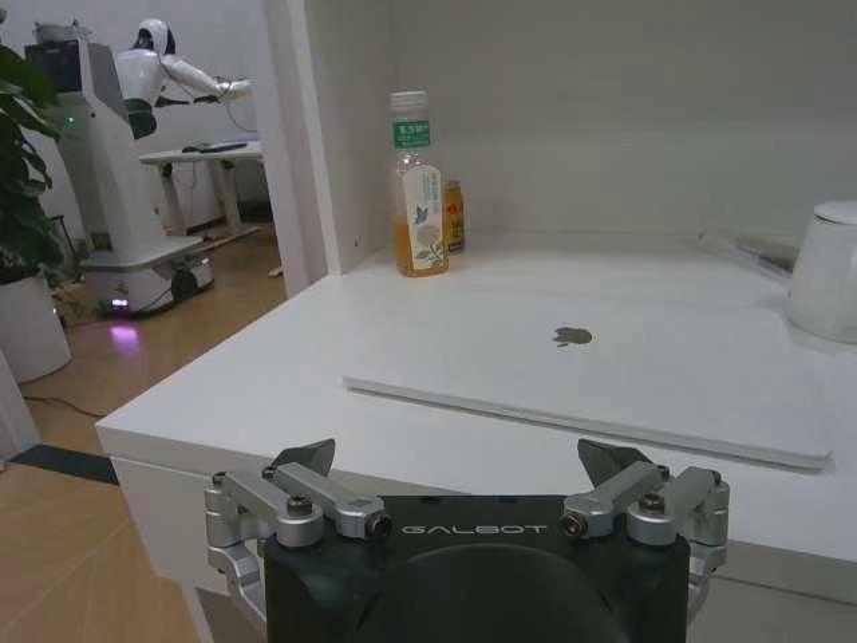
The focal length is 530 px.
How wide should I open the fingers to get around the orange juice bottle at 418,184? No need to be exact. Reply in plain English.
53 mm wide.
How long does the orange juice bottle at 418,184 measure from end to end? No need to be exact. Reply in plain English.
Best guess, 202 mm.
